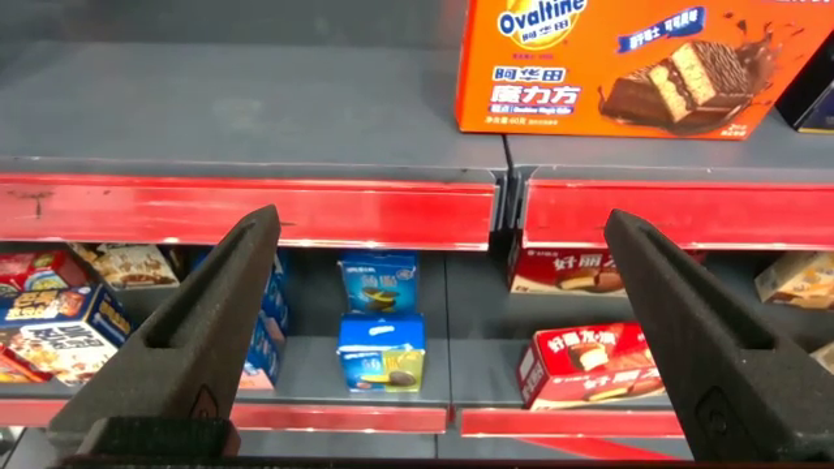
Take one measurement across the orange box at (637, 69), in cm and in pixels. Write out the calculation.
Physical span ≈ 17.4 cm
Edges: (460, 69), (799, 69)
Apparent span = 799 − 460 = 339 px
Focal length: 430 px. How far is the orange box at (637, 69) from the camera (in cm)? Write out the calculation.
Distance from the camera = focal length × physical span / apparent span = 430 × 17.4 / 339 = 22.1 cm
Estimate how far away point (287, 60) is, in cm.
31.5
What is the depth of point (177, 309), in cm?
8.3
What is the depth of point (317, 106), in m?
0.278
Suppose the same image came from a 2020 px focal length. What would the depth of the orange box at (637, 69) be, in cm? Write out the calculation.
Distance from the camera = focal length × physical span / apparent span = 2020 × 17.4 / 339 = 103.7 cm
